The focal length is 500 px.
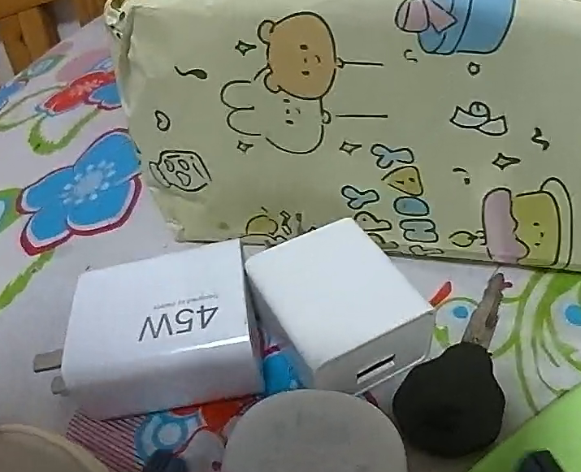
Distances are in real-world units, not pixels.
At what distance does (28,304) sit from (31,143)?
0.514ft

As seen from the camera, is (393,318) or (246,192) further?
(246,192)

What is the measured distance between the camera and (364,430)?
10.6 centimetres

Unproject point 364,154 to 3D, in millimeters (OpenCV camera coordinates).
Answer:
(21, -24, 146)

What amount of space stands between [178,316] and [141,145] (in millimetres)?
62

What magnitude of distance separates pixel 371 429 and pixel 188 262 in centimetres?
7.5

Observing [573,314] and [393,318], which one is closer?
[393,318]

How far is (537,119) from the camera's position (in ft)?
0.402

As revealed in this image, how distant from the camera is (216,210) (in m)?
0.176

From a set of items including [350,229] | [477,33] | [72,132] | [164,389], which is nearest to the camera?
[477,33]

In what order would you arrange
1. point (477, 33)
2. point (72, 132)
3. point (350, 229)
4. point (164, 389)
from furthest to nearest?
1. point (72, 132)
2. point (350, 229)
3. point (164, 389)
4. point (477, 33)

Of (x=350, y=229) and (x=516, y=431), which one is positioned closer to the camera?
(x=516, y=431)

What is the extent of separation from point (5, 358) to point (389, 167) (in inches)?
6.07

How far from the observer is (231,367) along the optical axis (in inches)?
5.11

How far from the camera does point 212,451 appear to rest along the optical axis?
5.14 inches

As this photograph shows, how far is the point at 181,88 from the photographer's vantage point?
0.139 meters

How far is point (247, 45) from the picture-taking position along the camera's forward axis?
12.6cm

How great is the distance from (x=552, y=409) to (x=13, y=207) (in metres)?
0.263

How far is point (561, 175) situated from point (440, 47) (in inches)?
2.10

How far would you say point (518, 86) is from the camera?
118mm

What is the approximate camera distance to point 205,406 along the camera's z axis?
0.142 metres

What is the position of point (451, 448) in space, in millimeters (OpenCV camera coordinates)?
(42, 56, 118)

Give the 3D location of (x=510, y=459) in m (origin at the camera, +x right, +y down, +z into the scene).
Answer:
(0.056, 0.056, 0.110)
